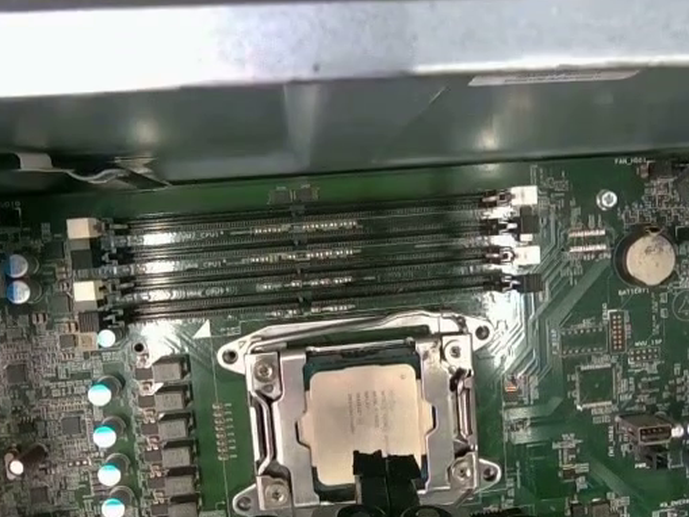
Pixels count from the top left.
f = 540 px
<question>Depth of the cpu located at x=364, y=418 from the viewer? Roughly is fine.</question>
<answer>Around 19 cm.</answer>
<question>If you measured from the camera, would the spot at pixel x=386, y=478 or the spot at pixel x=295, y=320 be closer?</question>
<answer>Should be the spot at pixel x=386, y=478.</answer>
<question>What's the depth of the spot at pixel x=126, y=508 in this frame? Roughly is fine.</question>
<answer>The depth is 19 cm.</answer>
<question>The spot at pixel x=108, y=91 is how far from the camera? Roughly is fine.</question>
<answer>Estimated at 5 cm.</answer>
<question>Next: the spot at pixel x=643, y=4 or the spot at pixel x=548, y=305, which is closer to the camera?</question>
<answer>Should be the spot at pixel x=643, y=4.</answer>
